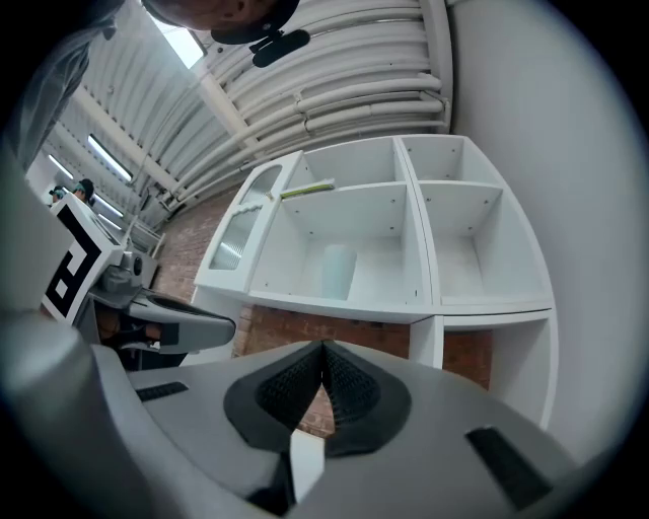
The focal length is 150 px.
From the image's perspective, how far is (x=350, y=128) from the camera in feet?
3.057

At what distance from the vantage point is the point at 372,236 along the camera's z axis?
572 mm

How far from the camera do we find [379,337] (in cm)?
47.7

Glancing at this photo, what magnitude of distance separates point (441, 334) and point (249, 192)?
0.764 metres

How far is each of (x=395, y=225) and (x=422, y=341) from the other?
37.1 centimetres

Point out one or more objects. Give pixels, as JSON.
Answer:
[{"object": "cup", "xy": [337, 271]}]

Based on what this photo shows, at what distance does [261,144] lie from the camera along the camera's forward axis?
3.538ft

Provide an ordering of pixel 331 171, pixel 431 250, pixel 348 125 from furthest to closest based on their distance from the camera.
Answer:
pixel 348 125 → pixel 331 171 → pixel 431 250

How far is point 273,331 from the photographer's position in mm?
613

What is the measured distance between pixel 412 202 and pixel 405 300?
0.891 feet

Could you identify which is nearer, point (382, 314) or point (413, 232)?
point (382, 314)

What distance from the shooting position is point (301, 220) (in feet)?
1.813

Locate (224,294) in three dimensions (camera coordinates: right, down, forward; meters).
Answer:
(-0.384, 0.126, 0.518)

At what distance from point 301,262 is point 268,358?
535mm

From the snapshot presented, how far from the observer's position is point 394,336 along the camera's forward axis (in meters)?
0.461

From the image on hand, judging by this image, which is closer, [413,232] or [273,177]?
[413,232]

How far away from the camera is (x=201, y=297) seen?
0.457 meters

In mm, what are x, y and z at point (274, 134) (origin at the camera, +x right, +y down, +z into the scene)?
(-426, -1065, 1031)
